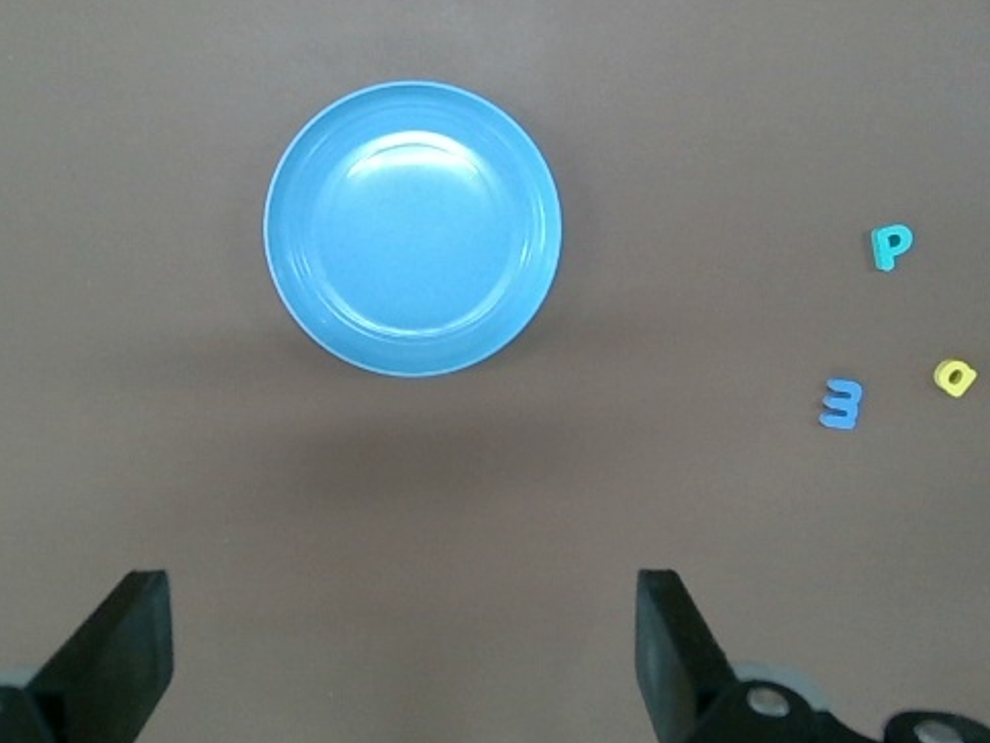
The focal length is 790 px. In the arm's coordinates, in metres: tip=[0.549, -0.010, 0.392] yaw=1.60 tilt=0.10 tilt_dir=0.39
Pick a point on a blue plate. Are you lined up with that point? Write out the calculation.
Blue plate: pixel (411, 219)
Going straight down, the gripper lands at: (420, 277)
Offset right in the picture ≈ -0.006 m
Offset up in the picture ≈ 0.040 m
Picture right, in the arm's axes = (cos(yaw), sin(yaw)) = (cos(1.60), sin(1.60)) = (-0.029, 1.000)
Picture up, in the arm's axes = (-sin(yaw), cos(yaw)) = (-1.000, -0.029)
Move = offset right × picture right + offset up × picture up = -0.006 × (-0.029, 1.000) + 0.040 × (-1.000, -0.029) = (-0.040, -0.007) m
New position = tip + move = (0.549, -0.010) + (-0.040, -0.007) = (0.509, -0.017) m
Length of the move = √((-0.040)² + (-0.007)²) = 0.041 m
Lined up (within 0.02 m)? 0.041 ≥ 0.02, so no
